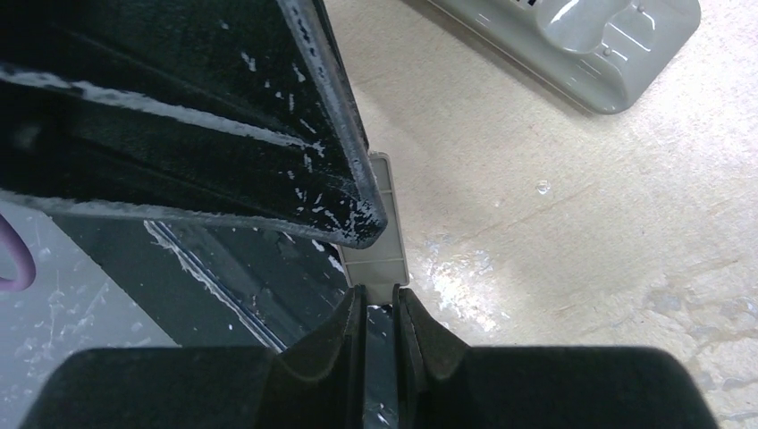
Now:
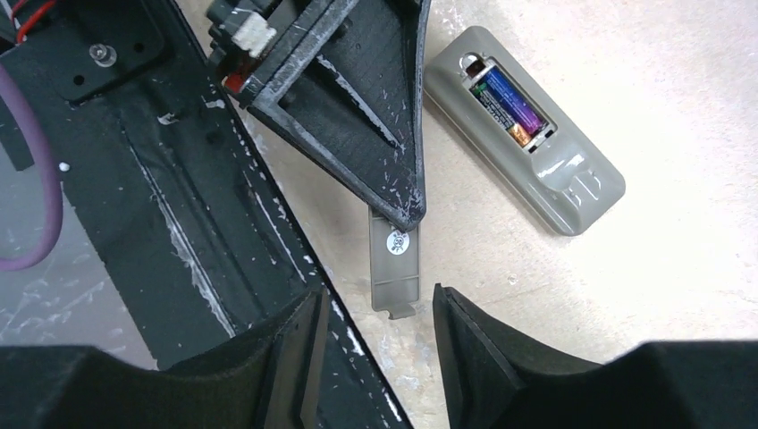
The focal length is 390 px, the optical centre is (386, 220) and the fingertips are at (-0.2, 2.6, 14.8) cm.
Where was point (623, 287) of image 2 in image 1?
[709, 164]
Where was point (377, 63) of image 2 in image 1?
out of view
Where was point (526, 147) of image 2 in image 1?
[524, 0]
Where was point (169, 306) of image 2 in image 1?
[171, 294]
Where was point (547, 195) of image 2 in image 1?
[570, 63]
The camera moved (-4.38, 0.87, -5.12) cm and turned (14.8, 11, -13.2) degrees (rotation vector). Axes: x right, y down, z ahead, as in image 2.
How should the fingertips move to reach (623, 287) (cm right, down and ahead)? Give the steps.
In image 1: (709, 164)
Lens distortion: small
Corrected for the turn = (709, 164) rotated by (-14.8, -11, 13.2) degrees = (596, 325)
Shift in y = 325 - 287 = 38 px
Pixels from centre = 325 - 220 = 105 px
Depth = (focal length * move down - pixels from centre * move ahead) / shift = (390 * 0.87 - 105 * (-5.12)) / 38 = (339.3 - (-537.6)) / 38 = 876.9 / 38 = 23.1 cm
Right of the camera: about 14.2 cm
Down from the camera: about 4.0 cm
From the fingertips = (right, down, depth) - fingertips = (14.2, 4.0, 23.1) - (-0.2, 2.6, 14.8) = (14.4, 1.4, 8.3) cm
Between the fingers? no
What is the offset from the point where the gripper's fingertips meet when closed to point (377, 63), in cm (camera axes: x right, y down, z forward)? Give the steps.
In image 1: out of view, so can't triangulate
Depth by eye: about 13.9 cm
Right of the camera = (x - centre x) * depth / focal length = (377 - 386) * 13.9 / 390 = -0.3 cm
Down from the camera = (y - centre y) * depth / focal length = (63 - 220) * 13.9 / 390 = -5.6 cm
From the fingertips = (right, down, depth) - fingertips = (-0.3, -5.6, 13.9) - (-0.2, 2.6, 14.8) = (-0.1, -8.2, -0.9) cm
Between the fingers? no
